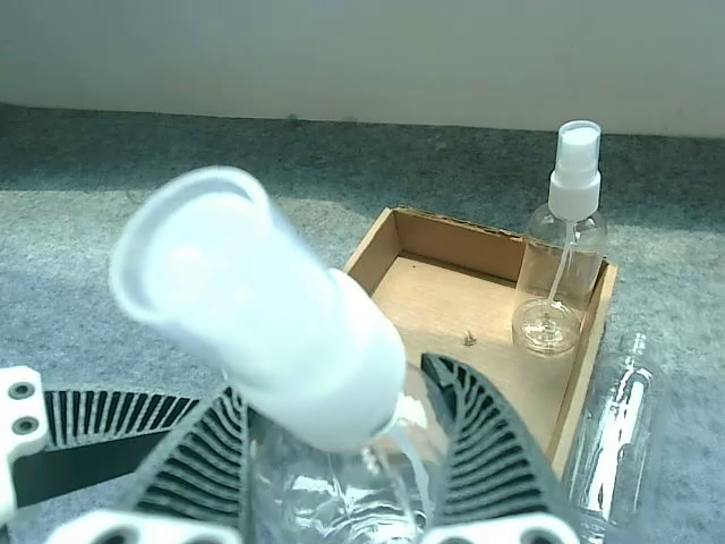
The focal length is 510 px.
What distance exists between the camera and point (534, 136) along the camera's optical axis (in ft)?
1.495

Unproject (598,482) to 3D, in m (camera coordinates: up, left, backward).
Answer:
(-0.108, -0.115, -0.264)

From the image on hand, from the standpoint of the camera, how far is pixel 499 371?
0.310 m

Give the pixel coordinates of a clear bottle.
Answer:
(339, 499)

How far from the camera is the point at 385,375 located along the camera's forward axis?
99mm

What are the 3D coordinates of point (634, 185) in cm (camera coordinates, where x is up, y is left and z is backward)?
(6.8, -20.3, -40.1)

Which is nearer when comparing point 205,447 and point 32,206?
point 205,447

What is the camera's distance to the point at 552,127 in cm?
45.6

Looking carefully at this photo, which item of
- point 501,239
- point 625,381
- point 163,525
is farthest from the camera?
point 501,239

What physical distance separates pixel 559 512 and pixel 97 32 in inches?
23.41

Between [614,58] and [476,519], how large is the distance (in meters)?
0.418

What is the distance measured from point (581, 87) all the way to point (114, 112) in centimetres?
48.9

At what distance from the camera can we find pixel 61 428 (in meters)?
0.130

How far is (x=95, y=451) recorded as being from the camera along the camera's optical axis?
13.4cm

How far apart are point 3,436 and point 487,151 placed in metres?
0.410

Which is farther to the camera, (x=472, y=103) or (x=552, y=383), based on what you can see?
(x=472, y=103)

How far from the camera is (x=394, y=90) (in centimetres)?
47.0

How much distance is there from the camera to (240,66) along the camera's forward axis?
0.495 m
